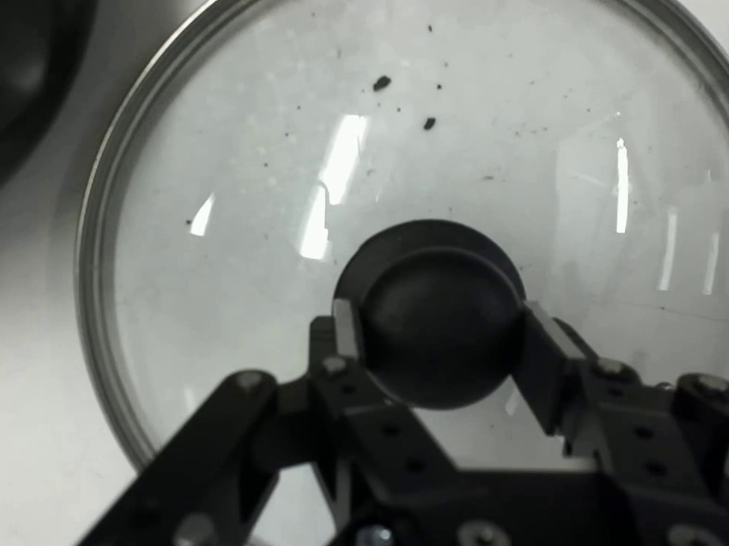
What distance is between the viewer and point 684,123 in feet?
0.643

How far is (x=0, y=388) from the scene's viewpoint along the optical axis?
22.4 cm

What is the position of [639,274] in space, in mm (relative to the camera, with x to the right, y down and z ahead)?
(97, 1, 204)

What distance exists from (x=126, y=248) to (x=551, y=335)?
155 millimetres

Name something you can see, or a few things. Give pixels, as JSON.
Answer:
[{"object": "glass lid", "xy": [443, 182]}]

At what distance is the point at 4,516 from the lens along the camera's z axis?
0.232m

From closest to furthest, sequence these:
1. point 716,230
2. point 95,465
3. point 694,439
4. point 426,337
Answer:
1. point 694,439
2. point 426,337
3. point 716,230
4. point 95,465

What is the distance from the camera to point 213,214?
0.207 metres

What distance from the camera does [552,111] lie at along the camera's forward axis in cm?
20.1

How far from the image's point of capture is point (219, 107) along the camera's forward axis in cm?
20.3

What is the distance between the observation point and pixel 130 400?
21.7cm

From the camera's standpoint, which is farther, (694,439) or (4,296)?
(4,296)

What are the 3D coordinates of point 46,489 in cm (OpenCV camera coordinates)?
(-13.5, 9.3, 23.0)

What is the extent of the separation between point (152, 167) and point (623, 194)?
0.171m

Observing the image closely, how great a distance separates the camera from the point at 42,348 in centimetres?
22.1

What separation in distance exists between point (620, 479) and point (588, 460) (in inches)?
0.85

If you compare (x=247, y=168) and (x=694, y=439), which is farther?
(x=247, y=168)

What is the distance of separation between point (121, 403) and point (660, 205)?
21.3 centimetres
